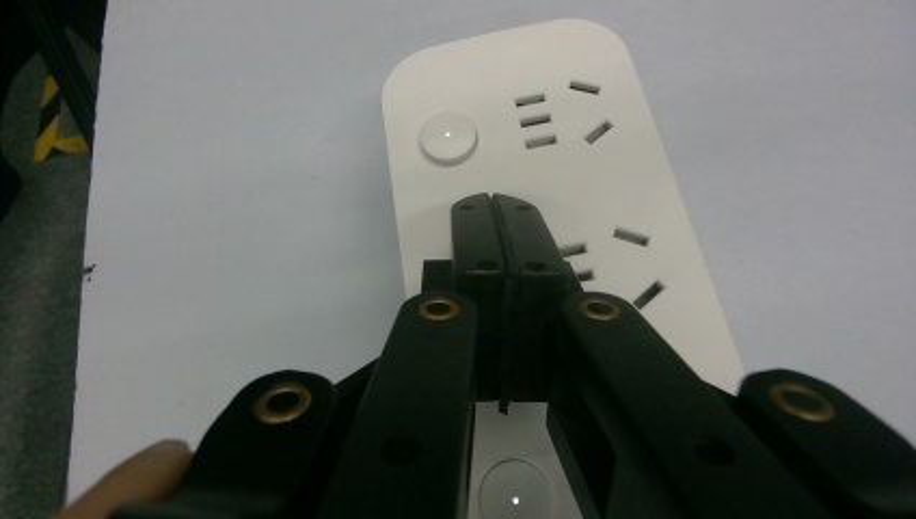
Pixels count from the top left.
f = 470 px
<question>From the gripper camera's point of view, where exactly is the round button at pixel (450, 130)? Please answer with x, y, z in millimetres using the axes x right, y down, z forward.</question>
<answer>(-1, -33, 121)</answer>
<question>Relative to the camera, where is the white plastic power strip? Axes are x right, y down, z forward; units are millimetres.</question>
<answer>(17, -37, 122)</answer>
